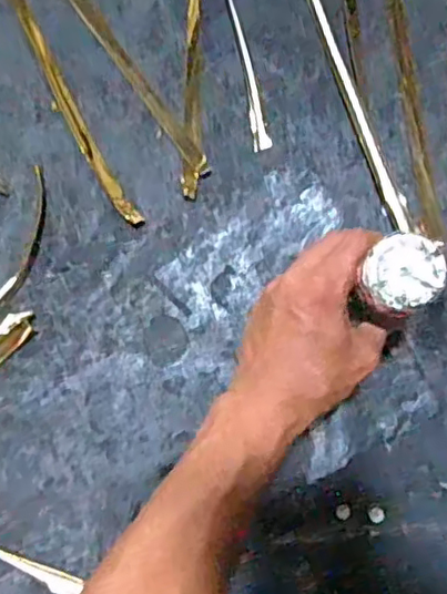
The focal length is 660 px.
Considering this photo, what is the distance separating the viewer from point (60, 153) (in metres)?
0.572

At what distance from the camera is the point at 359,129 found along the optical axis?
1.848 feet

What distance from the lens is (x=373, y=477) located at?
21.22 inches

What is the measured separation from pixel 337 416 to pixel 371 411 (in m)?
0.027

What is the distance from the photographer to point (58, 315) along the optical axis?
533 millimetres

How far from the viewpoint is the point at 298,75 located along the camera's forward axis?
0.574 metres

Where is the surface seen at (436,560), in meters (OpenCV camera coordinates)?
(0.165, 0.203, 0.527)

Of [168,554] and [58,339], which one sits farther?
[58,339]

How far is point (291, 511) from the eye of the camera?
0.529 m

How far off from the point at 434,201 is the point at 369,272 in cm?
19.9

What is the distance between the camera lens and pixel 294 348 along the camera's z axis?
15.29 inches

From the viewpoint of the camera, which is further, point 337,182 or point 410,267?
point 337,182

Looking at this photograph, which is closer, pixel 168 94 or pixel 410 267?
pixel 410 267

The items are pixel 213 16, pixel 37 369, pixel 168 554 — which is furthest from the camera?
pixel 213 16

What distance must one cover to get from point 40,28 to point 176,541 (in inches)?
18.23

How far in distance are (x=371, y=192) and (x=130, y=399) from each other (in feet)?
0.873

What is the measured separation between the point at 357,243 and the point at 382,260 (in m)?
0.022

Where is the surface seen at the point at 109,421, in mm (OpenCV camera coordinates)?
(-90, 98, 532)

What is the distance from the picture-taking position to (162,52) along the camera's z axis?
0.580 meters

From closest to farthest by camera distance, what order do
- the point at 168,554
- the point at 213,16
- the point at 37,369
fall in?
the point at 168,554 < the point at 37,369 < the point at 213,16

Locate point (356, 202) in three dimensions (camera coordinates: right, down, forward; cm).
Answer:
(11.5, -8.2, 56.3)

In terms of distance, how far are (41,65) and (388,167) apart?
12.67 inches

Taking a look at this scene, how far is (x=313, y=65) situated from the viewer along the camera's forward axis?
22.59 inches
